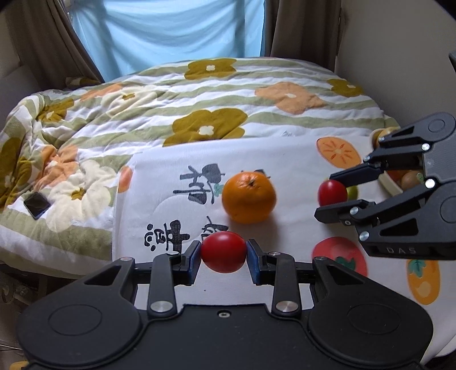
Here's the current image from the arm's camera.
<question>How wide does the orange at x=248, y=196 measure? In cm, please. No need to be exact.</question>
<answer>6 cm.</answer>
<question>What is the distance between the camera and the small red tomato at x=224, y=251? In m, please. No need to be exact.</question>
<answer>0.13 m.</answer>
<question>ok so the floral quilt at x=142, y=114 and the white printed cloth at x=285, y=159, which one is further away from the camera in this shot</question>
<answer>The floral quilt.</answer>
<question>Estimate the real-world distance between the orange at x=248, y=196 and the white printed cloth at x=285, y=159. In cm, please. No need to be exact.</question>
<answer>13 cm.</answer>
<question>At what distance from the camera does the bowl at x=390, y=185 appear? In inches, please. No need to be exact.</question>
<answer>10 in.</answer>
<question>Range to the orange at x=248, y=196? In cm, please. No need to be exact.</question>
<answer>22 cm.</answer>
